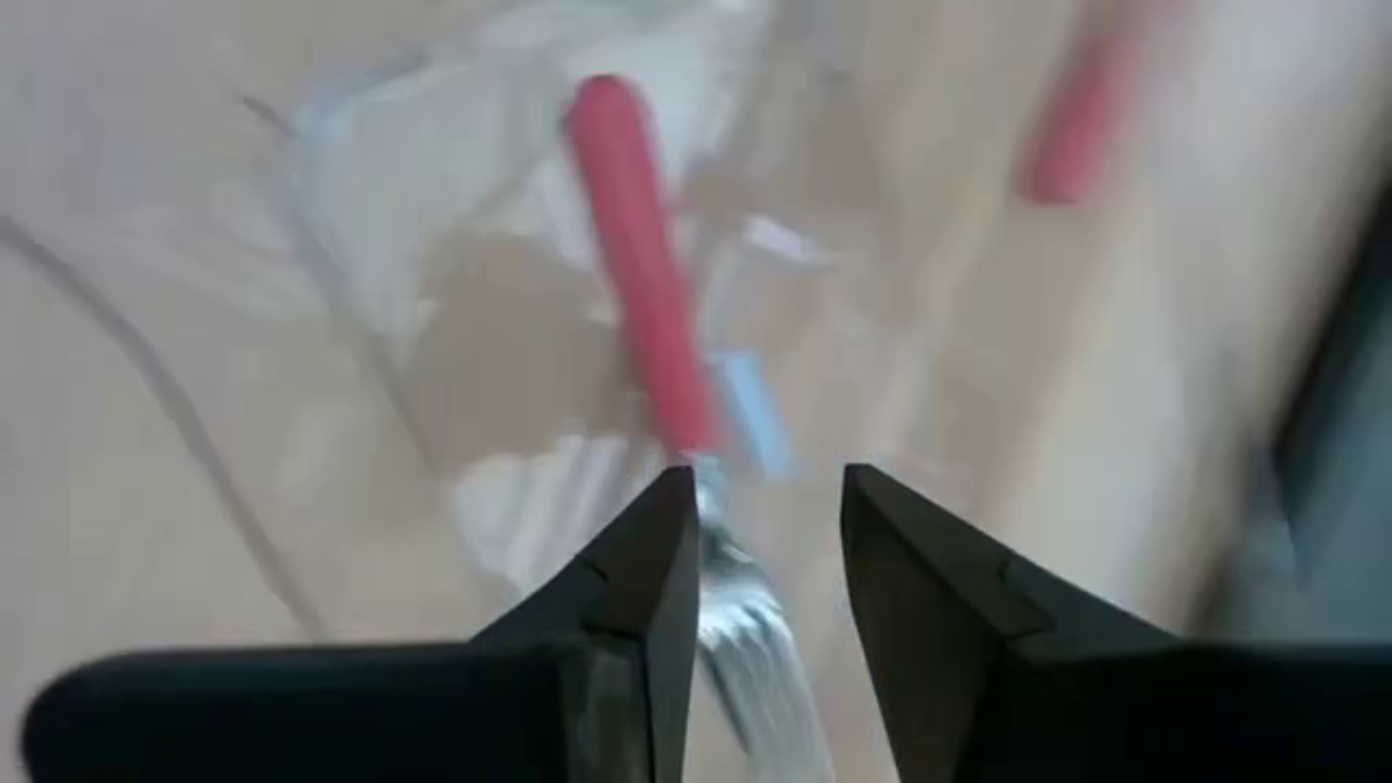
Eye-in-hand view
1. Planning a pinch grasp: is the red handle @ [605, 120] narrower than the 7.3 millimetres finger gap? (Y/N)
N
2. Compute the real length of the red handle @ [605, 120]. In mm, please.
Roughly 99 millimetres
